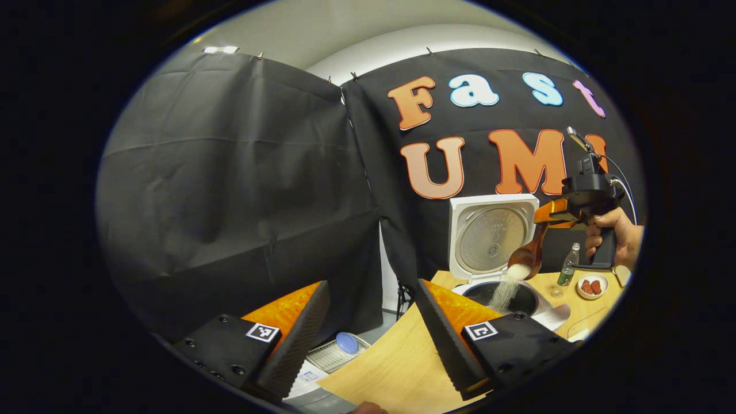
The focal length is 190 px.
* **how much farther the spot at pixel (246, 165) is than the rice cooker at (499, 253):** 0.110 m
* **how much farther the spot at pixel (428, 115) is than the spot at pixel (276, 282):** 0.245 m
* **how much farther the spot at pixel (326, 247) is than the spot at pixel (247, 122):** 0.276 m
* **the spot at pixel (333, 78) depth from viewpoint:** 1.075 m
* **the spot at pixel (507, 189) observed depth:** 0.601 m
